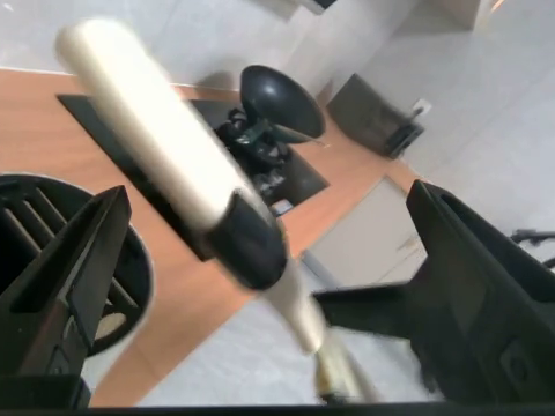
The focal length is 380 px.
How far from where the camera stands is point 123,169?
0.643 m

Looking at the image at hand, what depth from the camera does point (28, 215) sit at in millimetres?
217

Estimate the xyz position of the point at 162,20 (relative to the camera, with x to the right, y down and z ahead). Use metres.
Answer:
(-0.231, -0.377, 0.740)

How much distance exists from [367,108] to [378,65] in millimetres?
250

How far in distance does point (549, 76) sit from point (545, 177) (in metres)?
0.358

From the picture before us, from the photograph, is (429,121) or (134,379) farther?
(429,121)

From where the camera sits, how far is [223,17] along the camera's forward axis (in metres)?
0.869

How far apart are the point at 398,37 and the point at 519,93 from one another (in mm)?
499

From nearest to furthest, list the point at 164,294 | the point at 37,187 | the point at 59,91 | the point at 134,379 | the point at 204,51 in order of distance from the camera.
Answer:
the point at 37,187 < the point at 134,379 < the point at 164,294 < the point at 59,91 < the point at 204,51

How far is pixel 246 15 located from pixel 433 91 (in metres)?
0.950

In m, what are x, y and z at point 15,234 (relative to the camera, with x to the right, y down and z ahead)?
(-0.153, 0.015, 0.206)

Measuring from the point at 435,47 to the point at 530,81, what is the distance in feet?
1.158

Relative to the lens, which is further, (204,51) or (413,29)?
(413,29)

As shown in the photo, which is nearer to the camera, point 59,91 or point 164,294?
point 164,294

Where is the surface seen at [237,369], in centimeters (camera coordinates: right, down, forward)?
(-16.3, 66.1, 151.7)

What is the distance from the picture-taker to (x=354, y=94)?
154.9 cm

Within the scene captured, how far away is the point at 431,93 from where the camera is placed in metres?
1.572

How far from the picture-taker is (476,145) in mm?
1541

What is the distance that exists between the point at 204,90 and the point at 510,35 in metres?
1.159

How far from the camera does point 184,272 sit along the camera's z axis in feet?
1.861

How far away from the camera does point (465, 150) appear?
1.562 meters

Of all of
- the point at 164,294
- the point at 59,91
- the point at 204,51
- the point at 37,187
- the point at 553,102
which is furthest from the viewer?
the point at 553,102

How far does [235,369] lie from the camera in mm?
1511
